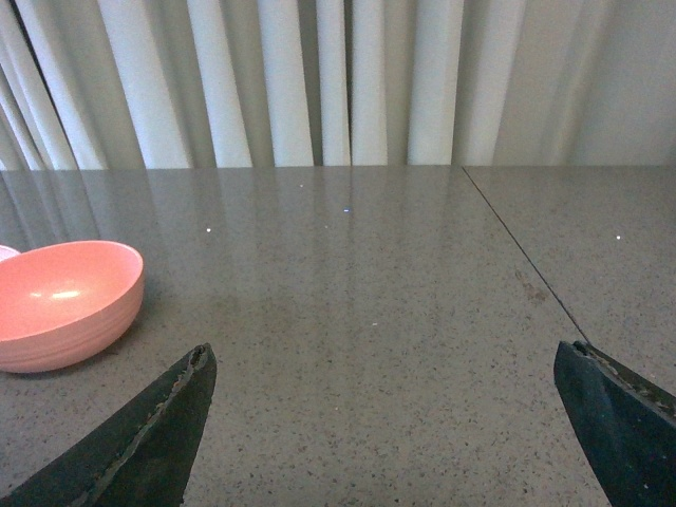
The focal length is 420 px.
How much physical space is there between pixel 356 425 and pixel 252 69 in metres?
0.576

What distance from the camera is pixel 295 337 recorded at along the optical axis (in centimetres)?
34.4

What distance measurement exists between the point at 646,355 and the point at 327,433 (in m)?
0.253

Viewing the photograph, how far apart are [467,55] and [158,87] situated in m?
0.479

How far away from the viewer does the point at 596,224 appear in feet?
1.681

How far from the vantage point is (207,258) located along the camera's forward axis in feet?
1.498

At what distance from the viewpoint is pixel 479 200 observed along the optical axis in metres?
0.582

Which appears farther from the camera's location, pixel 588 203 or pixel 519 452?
pixel 588 203

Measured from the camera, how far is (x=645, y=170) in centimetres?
67.8

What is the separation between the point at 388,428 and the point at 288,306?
15.0 cm

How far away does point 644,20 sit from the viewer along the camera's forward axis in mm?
616

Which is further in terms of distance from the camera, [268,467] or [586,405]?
[268,467]

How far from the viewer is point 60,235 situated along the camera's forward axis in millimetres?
514

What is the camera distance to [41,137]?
68.6 centimetres

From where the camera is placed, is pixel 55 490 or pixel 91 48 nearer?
pixel 55 490

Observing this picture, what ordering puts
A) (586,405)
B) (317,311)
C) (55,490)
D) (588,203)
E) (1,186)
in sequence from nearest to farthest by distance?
(55,490) → (586,405) → (317,311) → (588,203) → (1,186)

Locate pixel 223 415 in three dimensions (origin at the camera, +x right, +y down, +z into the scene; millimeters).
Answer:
(-76, 104, 278)

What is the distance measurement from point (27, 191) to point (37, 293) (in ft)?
1.195

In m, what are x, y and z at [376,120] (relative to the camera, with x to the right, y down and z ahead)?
(0.061, -0.219, 0.668)

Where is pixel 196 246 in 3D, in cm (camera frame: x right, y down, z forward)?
(-16.1, -1.4, 47.9)

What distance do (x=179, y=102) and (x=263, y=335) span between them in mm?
501

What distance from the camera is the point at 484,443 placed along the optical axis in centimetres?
25.7

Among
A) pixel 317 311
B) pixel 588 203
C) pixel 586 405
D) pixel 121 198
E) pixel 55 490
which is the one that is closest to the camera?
pixel 55 490
